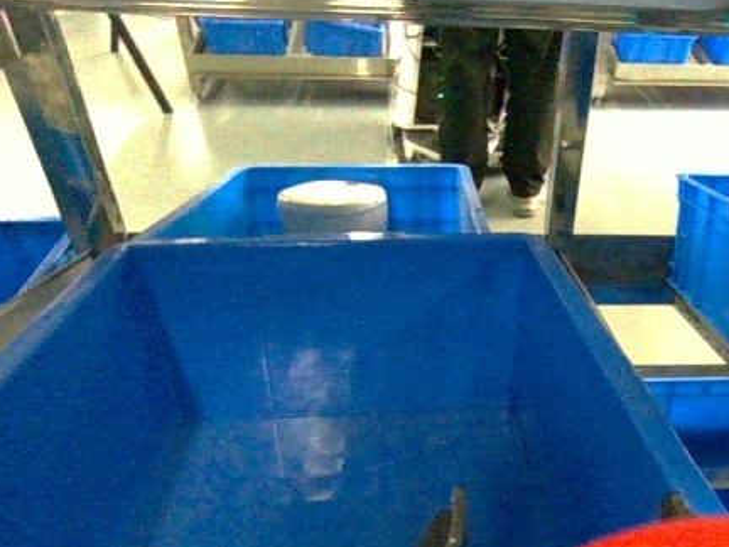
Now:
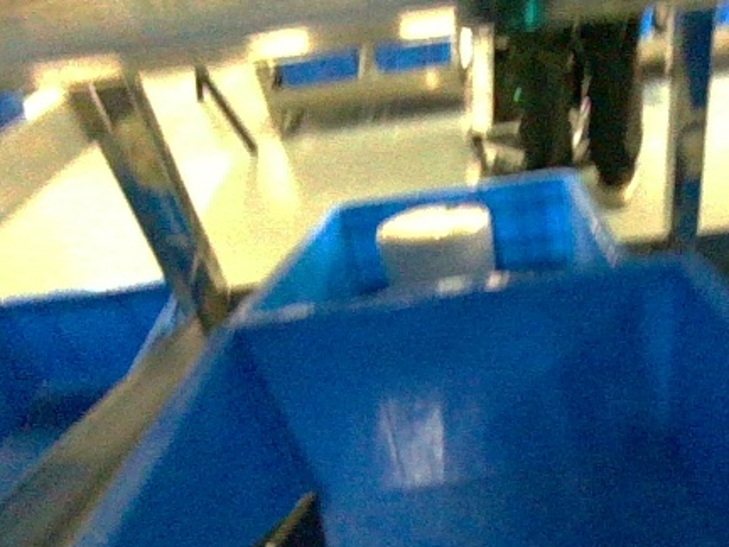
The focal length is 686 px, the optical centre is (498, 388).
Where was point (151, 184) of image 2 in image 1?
[58, 125]
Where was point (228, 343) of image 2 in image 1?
[117, 258]
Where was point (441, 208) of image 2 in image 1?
[342, 182]
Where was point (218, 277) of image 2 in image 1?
[117, 223]
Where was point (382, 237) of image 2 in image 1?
[282, 200]
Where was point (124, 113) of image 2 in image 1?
[35, 43]
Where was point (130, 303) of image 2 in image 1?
[20, 236]
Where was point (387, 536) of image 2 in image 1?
[251, 451]
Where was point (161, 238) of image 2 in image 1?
[63, 180]
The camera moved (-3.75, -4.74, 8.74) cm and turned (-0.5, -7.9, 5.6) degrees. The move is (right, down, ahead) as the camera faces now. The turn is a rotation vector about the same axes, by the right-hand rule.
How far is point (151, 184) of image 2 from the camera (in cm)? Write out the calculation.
Match in image 1: (58, 125)
Lens distortion: small
With the camera's turn undone = (58, 125) rotated by (0.5, 7.9, -5.6) degrees = (159, 175)
Parallax in y = 175 − 184 = -9 px, too small to triangulate
Depth by eye ≈ 81.6 cm
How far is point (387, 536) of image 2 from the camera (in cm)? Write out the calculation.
Match in image 1: (251, 451)
Lens distortion: small
With the camera's turn undone = (251, 451) rotated by (0.5, 7.9, -5.6) degrees = (360, 461)
Parallax in y = 461 − 536 = -75 px
Pixels from centre = 461 − 388 = 73 px
Depth = (focal length × move down − pixels from centre × move ahead) ÷ parallax = (686 × (-4.74) − 73 × 8.74) ÷ (-75) = (-3251.64 − 638.02) ÷ (-75) = -3889.66 ÷ (-75) = 51.9 cm
